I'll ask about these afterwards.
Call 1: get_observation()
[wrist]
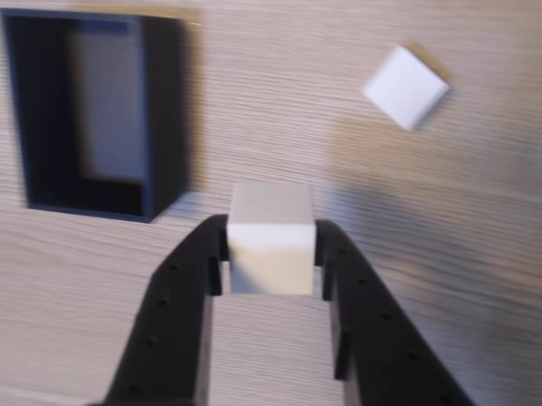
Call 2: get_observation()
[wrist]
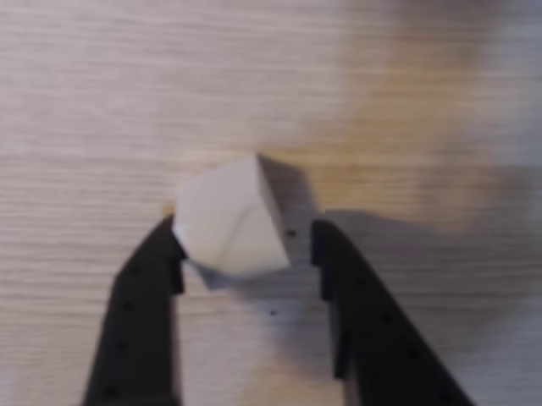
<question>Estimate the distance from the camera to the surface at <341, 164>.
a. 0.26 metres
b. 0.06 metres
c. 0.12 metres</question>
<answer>c</answer>
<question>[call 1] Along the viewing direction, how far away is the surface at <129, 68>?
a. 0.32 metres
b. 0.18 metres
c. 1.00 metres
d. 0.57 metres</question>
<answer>b</answer>
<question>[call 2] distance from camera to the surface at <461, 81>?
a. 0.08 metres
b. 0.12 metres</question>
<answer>b</answer>
